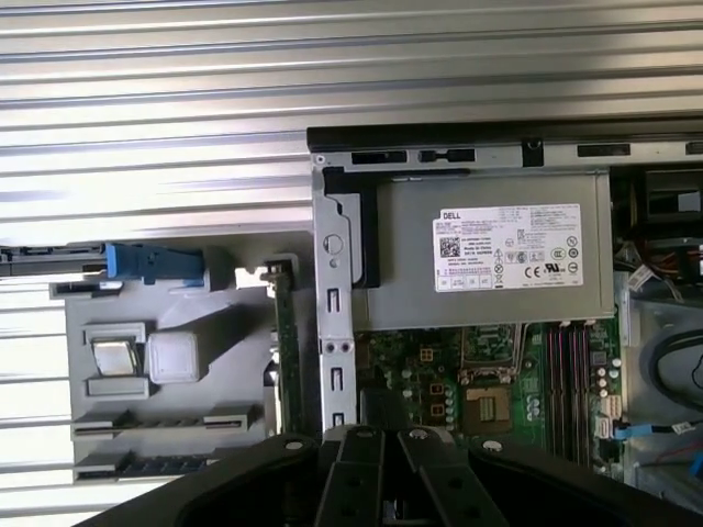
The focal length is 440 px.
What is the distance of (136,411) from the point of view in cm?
37.2

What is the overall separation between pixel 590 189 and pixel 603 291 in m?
0.054

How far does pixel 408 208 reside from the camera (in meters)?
0.223

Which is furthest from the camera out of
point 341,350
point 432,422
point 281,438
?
point 432,422

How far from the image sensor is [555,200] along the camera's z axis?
0.736 feet

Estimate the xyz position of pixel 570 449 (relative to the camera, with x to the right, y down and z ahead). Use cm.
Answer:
(18.6, 15.4, 36.6)

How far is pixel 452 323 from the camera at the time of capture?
22.4cm

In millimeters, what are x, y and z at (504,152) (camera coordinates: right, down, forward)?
(75, -58, 213)

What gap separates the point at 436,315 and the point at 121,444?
1.018 feet

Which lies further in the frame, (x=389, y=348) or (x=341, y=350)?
(x=389, y=348)

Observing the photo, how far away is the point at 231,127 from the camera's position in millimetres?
377

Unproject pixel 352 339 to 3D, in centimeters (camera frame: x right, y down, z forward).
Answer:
(0.0, 3.4, 20.8)

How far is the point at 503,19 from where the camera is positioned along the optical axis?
37.7 cm

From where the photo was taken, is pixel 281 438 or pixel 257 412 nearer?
pixel 281 438

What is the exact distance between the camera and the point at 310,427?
376mm

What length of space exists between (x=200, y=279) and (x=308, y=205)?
0.359 ft

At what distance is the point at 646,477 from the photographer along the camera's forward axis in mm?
382

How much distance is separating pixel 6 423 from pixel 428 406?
371 mm

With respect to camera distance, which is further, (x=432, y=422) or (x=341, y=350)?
(x=432, y=422)

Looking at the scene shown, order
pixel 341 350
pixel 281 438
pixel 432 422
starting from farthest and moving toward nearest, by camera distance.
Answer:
pixel 432 422
pixel 341 350
pixel 281 438

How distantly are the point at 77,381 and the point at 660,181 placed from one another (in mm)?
447

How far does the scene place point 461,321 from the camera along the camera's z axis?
0.224 metres

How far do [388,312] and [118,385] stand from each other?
269 mm
